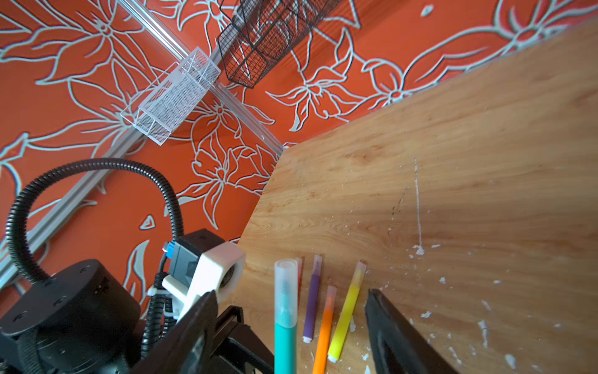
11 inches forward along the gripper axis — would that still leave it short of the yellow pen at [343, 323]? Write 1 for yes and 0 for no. 0
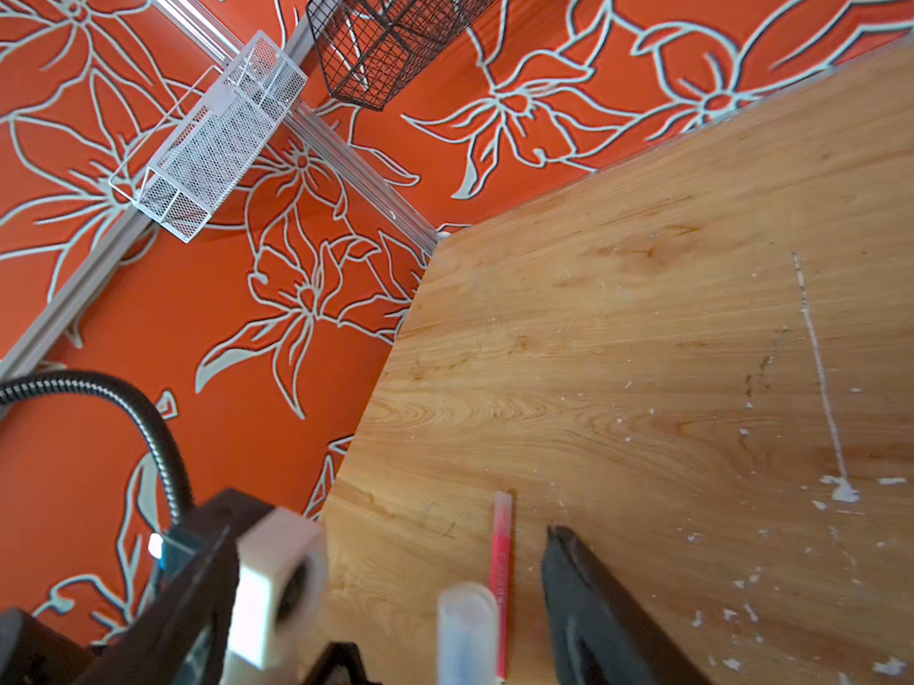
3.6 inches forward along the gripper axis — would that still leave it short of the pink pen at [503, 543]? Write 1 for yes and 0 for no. 1
